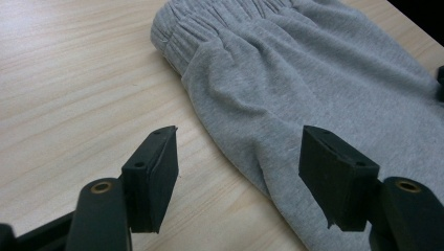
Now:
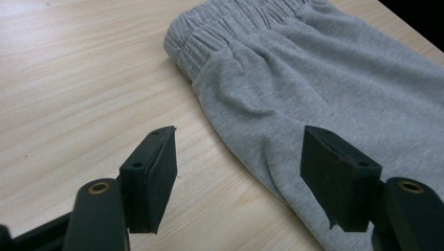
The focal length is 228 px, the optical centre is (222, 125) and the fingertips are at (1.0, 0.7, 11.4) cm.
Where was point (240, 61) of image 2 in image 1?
[231, 51]
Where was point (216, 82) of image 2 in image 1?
[205, 76]
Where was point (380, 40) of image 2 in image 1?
[379, 38]
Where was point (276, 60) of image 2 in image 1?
[271, 51]
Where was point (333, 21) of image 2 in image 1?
[332, 13]
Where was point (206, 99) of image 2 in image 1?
[195, 95]
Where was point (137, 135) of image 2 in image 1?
[123, 134]
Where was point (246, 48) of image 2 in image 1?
[238, 38]
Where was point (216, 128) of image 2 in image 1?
[206, 126]
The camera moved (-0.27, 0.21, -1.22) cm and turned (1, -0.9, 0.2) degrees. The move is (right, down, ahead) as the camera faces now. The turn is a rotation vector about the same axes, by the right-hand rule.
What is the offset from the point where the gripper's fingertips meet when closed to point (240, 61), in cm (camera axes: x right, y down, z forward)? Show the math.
Same point in image 1: (231, 51)
Lens distortion: small
Corrected for the turn = (231, 51) rotated by (-1, 0.9, -0.2) degrees = (234, 55)
Shift in x = 234 - 240 = -6 px, too small to triangulate
Depth by eye ≈ 16.4 cm
Right of the camera = (x - centre x) × depth / focal length = (240 - 222) × 16.4 / 228 = 1.3 cm
Down from the camera = (y - centre y) × depth / focal length = (61 - 125) × 16.4 / 228 = -4.6 cm
Offset = (right, down, depth) - fingertips = (1.3, -4.6, 16.4) - (1.0, 0.7, 11.4) = (0.3, -5.3, 5.0) cm
Would the fingertips close on that exact spot? no
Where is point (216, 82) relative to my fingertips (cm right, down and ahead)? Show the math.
Same point in image 1: (205, 76)
Lens distortion: small
Corrected for the turn = (205, 76) rotated by (-1, 0.9, -0.2) degrees = (208, 80)
Shift in x = 208 - 216 = -8 px, too small to triangulate
Depth by eye ≈ 16.4 cm
Right of the camera = (x - centre x) × depth / focal length = (216 - 222) × 16.4 / 228 = -0.4 cm
Down from the camera = (y - centre y) × depth / focal length = (82 - 125) × 16.4 / 228 = -3.1 cm
Offset = (right, down, depth) - fingertips = (-0.4, -3.1, 16.4) - (1.0, 0.7, 11.4) = (-1.4, -3.8, 5.0) cm
Would the fingertips close on that exact spot? no
